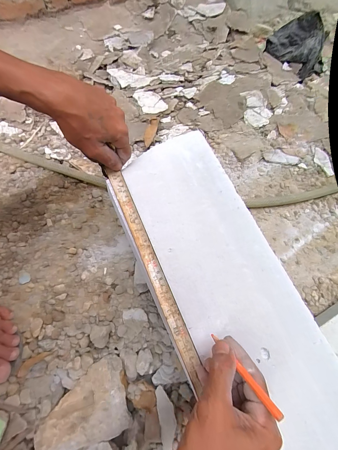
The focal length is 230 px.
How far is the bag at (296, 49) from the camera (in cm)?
74.7
